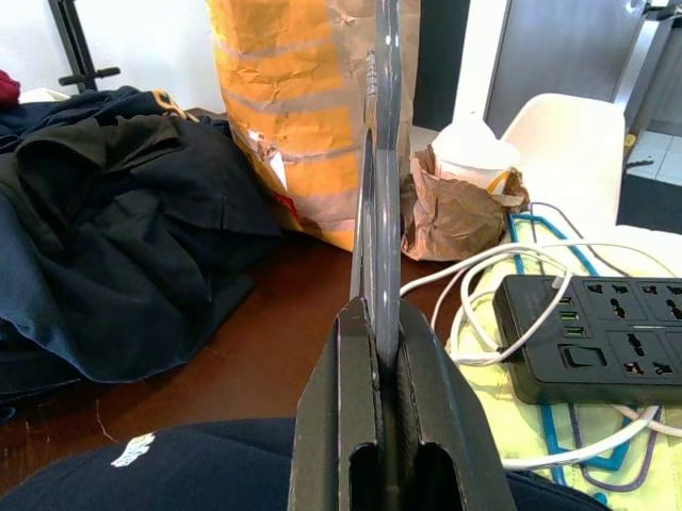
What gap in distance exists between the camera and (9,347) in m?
0.28

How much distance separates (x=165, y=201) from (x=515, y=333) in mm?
303

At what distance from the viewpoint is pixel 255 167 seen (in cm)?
45.6

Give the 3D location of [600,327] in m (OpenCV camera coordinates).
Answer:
(0.178, 0.055, 0.294)

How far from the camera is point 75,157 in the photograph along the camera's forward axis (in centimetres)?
34.4

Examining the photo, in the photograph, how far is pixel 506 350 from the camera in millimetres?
289

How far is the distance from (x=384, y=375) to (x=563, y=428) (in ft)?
0.86

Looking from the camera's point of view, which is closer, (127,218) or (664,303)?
(664,303)

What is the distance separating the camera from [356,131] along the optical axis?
16.20 inches

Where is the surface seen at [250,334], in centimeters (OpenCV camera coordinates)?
(-8.3, 7.9, 38.6)

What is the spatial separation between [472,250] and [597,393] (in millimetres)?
220

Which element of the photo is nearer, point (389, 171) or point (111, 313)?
point (389, 171)

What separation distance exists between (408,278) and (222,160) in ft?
0.74

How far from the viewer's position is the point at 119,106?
0.41m

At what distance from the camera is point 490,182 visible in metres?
0.43

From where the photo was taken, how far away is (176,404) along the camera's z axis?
1.066 feet

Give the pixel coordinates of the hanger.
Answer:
(382, 160)

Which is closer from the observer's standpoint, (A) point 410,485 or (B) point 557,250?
(A) point 410,485
